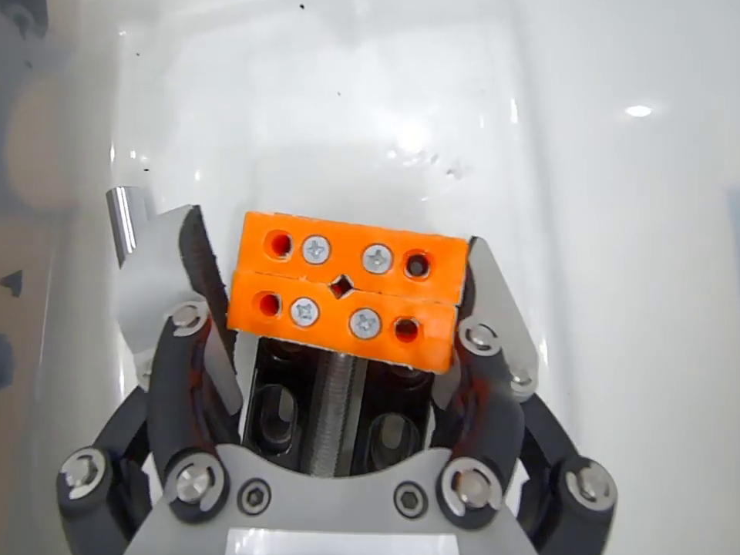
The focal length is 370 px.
<question>Exceeds 1 cm in width: the orange terminal block seen at <360, 290>?</question>
<answer>yes</answer>
<question>How big is the orange terminal block seen at <360, 290> along its longest side? Tell me briefly.</question>
<answer>Around 5.6 cm long.</answer>
<question>Camera-to-orange terminal block seen at <360, 290> range? Tell me briefly.</question>
<answer>Estimated at 9.0 cm.</answer>
